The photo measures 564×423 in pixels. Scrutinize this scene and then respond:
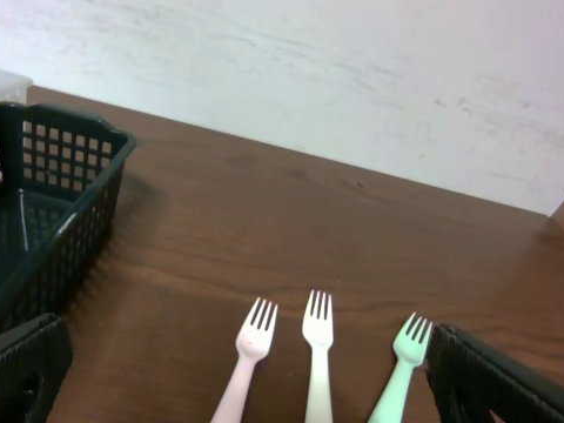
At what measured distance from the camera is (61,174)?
331 mm

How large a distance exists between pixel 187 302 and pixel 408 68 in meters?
0.458

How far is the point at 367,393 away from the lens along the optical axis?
0.286 meters

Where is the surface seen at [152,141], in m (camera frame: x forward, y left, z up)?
(0.506, 0.178, 0.095)

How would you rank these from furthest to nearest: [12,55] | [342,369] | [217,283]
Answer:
[12,55], [217,283], [342,369]

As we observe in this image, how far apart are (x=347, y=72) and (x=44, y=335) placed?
0.549 meters

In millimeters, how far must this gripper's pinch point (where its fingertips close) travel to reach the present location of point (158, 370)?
184

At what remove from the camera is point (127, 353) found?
0.822 feet

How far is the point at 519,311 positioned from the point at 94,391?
1.388 feet

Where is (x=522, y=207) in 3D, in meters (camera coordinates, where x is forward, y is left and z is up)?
(0.694, -0.411, 0.007)

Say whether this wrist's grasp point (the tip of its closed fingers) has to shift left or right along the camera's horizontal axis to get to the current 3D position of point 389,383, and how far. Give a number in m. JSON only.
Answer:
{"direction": "right", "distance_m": 0.089}

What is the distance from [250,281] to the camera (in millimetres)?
344

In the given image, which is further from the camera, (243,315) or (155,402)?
(243,315)

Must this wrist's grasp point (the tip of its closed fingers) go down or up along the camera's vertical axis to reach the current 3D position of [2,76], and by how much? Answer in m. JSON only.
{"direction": "up", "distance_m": 0.162}

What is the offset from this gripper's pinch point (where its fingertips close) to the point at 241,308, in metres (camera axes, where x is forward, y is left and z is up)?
(0.220, 0.025, -0.046)

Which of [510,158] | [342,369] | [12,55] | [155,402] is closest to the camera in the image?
[155,402]

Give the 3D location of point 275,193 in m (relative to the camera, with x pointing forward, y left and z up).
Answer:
(0.490, 0.010, 0.023)

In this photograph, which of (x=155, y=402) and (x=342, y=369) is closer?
(x=155, y=402)

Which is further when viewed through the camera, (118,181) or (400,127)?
(400,127)

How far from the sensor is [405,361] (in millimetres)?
314

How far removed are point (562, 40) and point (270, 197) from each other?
0.453 m

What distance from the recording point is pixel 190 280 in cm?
32.3

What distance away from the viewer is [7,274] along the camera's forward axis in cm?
26.7

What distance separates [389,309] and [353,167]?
0.310 meters

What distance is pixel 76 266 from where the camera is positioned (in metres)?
0.274

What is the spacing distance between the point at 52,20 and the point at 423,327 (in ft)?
1.953

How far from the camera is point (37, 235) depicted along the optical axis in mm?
305
